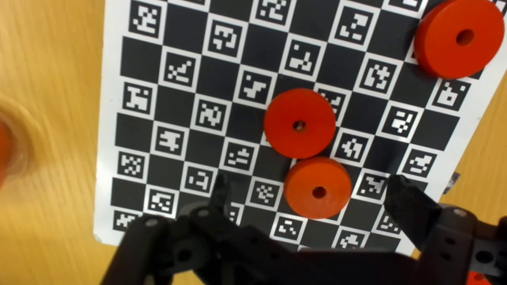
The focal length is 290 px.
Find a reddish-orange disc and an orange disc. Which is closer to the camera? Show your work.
Reddish-orange disc: pixel (460, 30), depth ≈ 13.1 cm
Orange disc: pixel (300, 127), depth ≈ 15.6 cm
Compare the depths: 13.1 < 15.6
Answer: reddish-orange disc
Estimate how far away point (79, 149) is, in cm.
17.1
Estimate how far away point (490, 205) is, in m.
0.200
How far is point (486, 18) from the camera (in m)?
0.129
